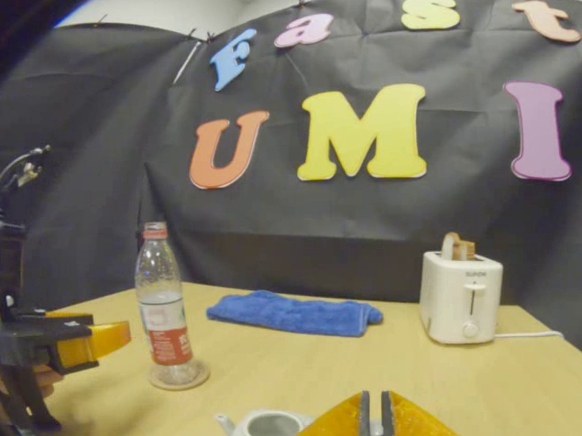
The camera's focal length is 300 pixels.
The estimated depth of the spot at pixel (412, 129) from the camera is 67.6 cm.
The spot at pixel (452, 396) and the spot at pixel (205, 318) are 52.0 cm apart.
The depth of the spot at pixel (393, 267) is 69.0 cm.
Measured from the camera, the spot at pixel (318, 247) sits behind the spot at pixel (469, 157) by 17.3 cm.
